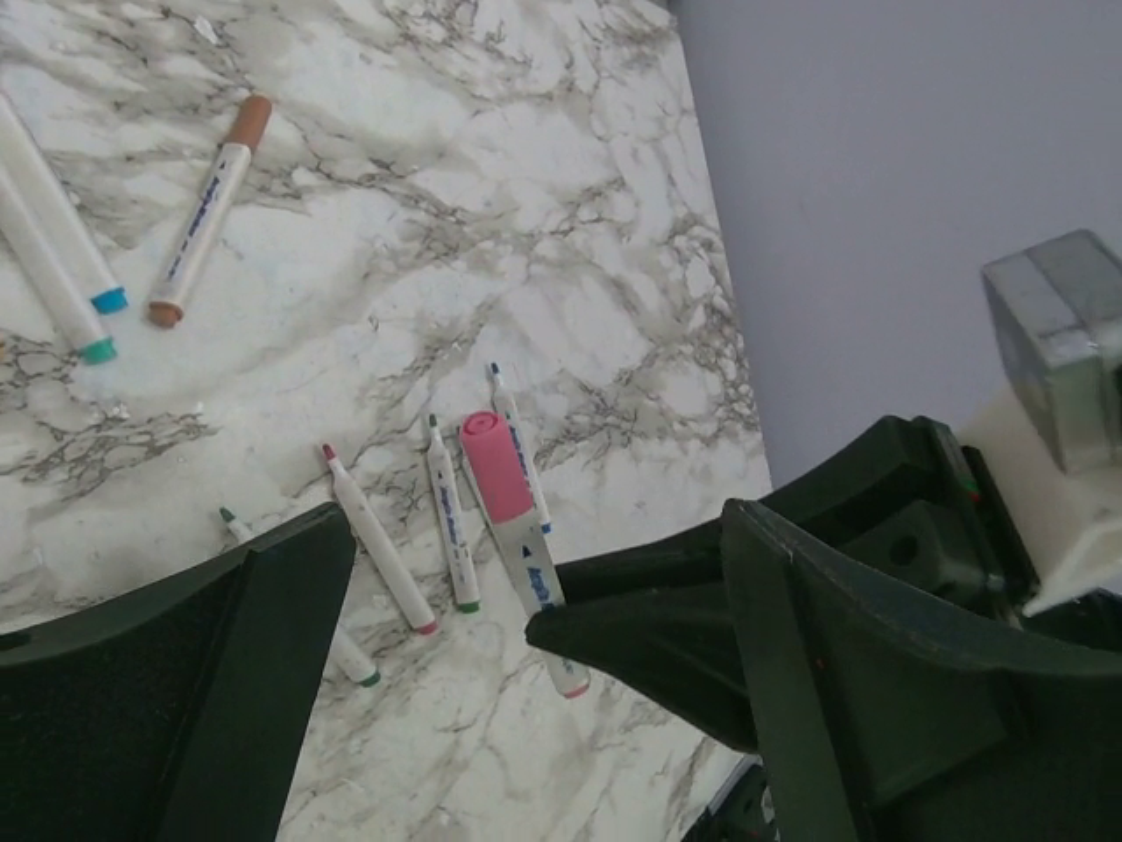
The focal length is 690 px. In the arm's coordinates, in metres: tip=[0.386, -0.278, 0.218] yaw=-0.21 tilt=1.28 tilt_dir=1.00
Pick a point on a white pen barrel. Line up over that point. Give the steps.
White pen barrel: pixel (76, 316)
Where the gripper would land: (167, 555)
Offset right in the picture ≈ -0.047 m
Offset up in the picture ≈ 0.084 m
Picture right, in the arm's axes = (cos(yaw), sin(yaw)) = (cos(-0.21), sin(-0.21)) = (0.978, -0.208)
Picture up, in the arm's axes = (-sin(yaw), cos(yaw)) = (0.208, 0.978)
Move = offset right × picture right + offset up × picture up = -0.047 × (0.978, -0.208) + 0.084 × (0.208, 0.978) = (-0.028, 0.092) m
Target = tip + move = (0.386, -0.278) + (-0.028, 0.092) = (0.358, -0.186) m
Distance to move = √((-0.028)² + 0.092²) = 0.096 m
Lined up before moving (within 0.02 m)? 0.096 ≥ 0.02, so no
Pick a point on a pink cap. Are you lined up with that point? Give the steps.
Pink cap: pixel (484, 434)
Where the gripper would land: (167, 555)
Offset right in the picture ≈ 0.005 m
Offset up in the picture ≈ 0.023 m
Picture right, in the arm's axes = (cos(yaw), sin(yaw)) = (cos(-0.21), sin(-0.21)) = (0.978, -0.208)
Picture up, in the arm's axes = (-sin(yaw), cos(yaw)) = (0.208, 0.978)
Move = offset right × picture right + offset up × picture up = 0.005 × (0.978, -0.208) + 0.023 × (0.208, 0.978) = (0.010, 0.021) m
Target = tip + move = (0.386, -0.278) + (0.010, 0.021) = (0.396, -0.257) m
Distance to move = √(0.010² + 0.021²) = 0.023 m
Lined up (within 0.02 m)? 0.023 ≥ 0.02, so no
